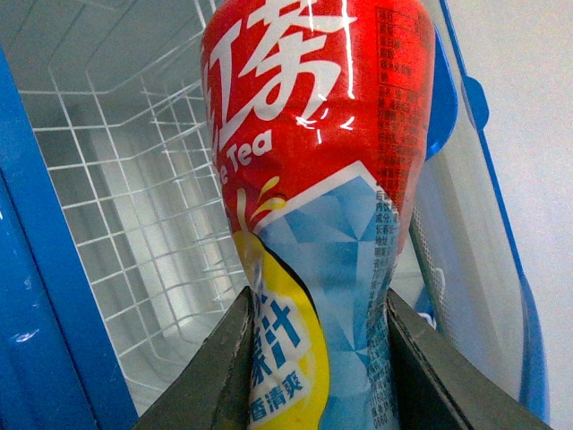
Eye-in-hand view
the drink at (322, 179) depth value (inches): 2.7
